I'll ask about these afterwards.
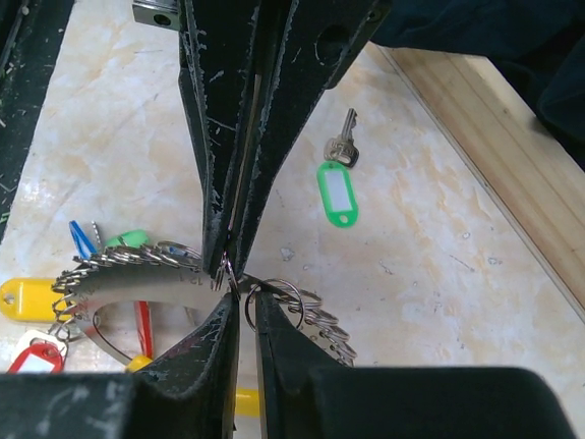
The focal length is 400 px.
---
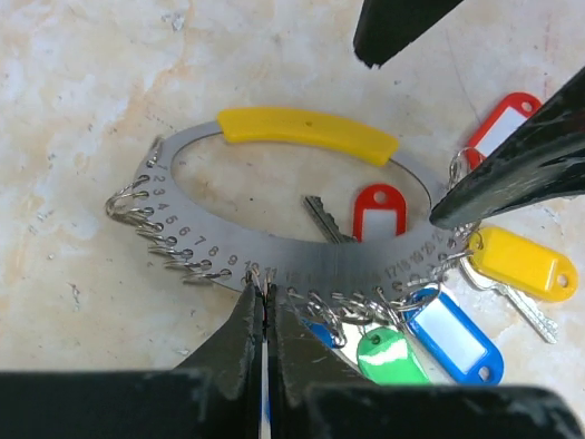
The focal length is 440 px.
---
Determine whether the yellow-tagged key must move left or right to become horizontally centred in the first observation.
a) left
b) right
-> b) right
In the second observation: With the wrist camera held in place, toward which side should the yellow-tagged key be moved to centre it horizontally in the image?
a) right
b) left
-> b) left
